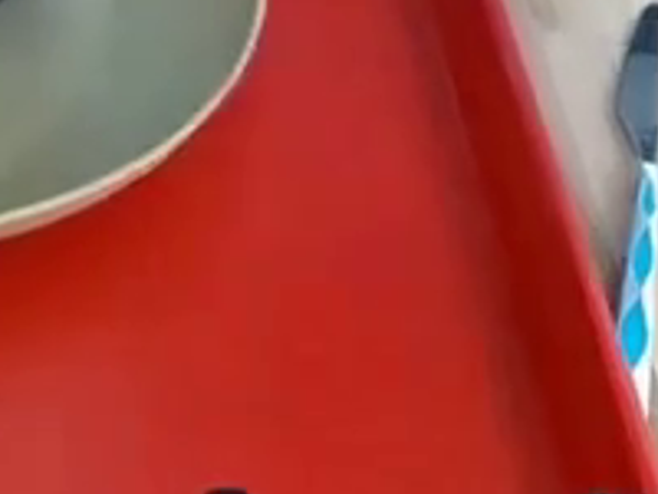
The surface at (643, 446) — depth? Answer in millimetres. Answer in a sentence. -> Measured from the camera, the surface at (643, 446) is 306 millimetres away.
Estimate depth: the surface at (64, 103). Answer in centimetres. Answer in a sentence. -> From where the picture was taken, the surface at (64, 103) is about 36 centimetres away.
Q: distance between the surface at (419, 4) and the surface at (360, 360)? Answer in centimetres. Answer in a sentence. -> In the real scene, the surface at (419, 4) and the surface at (360, 360) are separated by 18 centimetres, point to point.
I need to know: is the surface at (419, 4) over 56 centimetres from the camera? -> No
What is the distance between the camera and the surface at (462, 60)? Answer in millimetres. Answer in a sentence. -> The distance from the camera to the surface at (462, 60) is 419 millimetres.
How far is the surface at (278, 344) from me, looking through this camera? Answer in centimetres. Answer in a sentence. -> Seen from the camera, the surface at (278, 344) lies at a depth of 33 centimetres.
